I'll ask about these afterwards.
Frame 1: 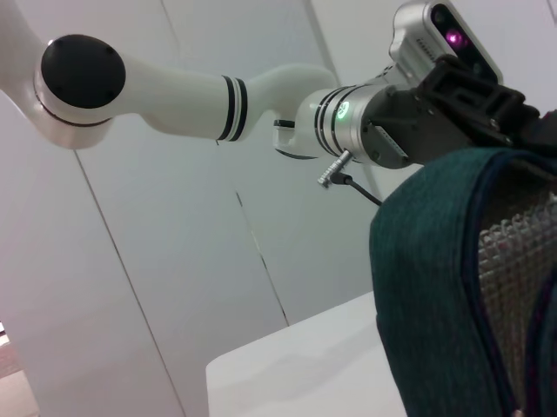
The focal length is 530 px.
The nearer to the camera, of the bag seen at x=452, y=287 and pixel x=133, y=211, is the bag seen at x=452, y=287.
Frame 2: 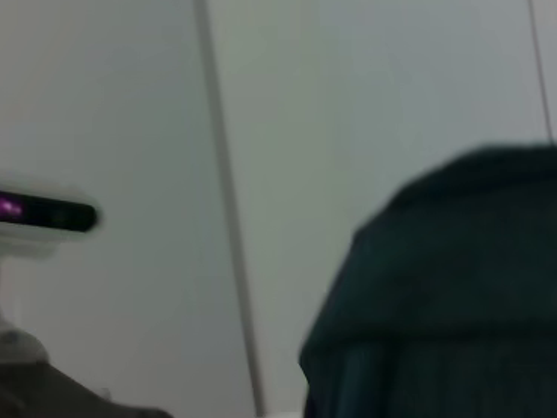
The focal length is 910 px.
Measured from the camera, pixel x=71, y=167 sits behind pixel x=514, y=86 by sixty-five centimetres.
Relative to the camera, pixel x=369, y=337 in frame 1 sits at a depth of fifty-eight centimetres.
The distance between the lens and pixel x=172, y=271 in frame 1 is one hundred forty-six centimetres.
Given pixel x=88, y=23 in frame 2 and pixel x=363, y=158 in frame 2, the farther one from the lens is pixel x=88, y=23 in frame 2.
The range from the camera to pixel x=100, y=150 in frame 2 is one hundred forty-nine centimetres.
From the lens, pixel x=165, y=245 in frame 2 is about one hundred fifty-one centimetres away.
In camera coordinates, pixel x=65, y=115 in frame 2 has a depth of one hundred forty-eight centimetres.
